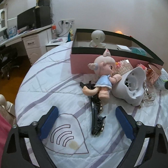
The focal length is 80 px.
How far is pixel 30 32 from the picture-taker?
0.704 meters

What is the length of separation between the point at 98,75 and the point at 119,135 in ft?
0.324

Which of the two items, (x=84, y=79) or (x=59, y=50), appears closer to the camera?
(x=84, y=79)

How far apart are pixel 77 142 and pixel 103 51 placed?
15.2cm

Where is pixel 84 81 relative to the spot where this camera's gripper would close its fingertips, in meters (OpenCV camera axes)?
(-0.003, -0.041, 0.021)

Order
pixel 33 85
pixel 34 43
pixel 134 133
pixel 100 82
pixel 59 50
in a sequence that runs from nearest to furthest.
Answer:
pixel 134 133 < pixel 100 82 < pixel 33 85 < pixel 59 50 < pixel 34 43

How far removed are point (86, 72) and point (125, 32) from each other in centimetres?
144.7

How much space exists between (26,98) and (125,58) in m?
0.211

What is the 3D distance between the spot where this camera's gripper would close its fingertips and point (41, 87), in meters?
0.088

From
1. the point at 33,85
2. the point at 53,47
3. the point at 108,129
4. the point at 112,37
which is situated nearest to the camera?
the point at 108,129

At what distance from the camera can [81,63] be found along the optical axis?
15.0cm

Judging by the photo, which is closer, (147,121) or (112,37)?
(147,121)

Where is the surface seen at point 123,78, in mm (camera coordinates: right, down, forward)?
(59, -9, 111)

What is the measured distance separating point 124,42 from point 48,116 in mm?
419

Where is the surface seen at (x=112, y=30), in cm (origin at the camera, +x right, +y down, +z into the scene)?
(48.5, -93.0, 106.9)

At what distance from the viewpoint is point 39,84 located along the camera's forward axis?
138 millimetres

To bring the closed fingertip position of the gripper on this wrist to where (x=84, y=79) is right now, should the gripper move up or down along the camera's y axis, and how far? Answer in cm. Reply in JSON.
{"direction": "up", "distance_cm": 4.4}

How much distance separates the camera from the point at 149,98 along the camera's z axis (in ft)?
0.397

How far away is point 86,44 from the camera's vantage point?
0.925 ft

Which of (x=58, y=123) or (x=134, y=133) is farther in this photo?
(x=58, y=123)

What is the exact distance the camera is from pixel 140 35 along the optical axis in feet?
3.311

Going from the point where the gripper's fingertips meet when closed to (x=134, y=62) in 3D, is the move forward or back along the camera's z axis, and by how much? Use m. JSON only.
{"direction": "forward", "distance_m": 0.023}

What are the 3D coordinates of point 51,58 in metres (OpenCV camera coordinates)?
(-0.091, -0.071, 0.204)

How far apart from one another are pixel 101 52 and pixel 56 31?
137.1 cm

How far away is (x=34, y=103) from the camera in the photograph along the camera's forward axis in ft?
0.363

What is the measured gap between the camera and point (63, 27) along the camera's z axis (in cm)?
110.0

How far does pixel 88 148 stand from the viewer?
7.4 centimetres
